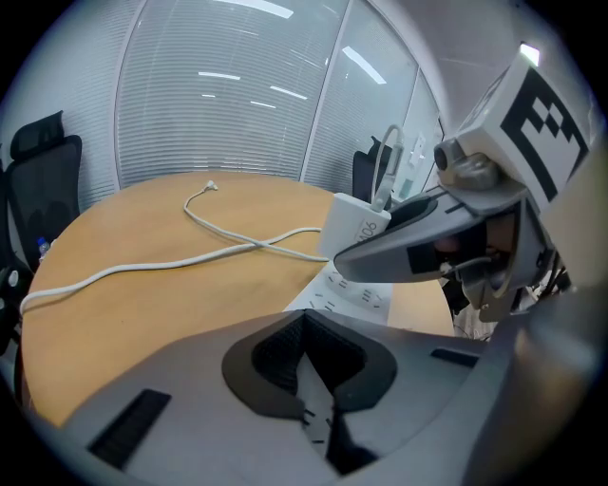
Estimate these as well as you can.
the spot at pixel x=372, y=300-the charger closer to camera ... the charger
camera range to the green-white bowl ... no green-white bowl visible
the power strip depth from viewpoint ... 14cm
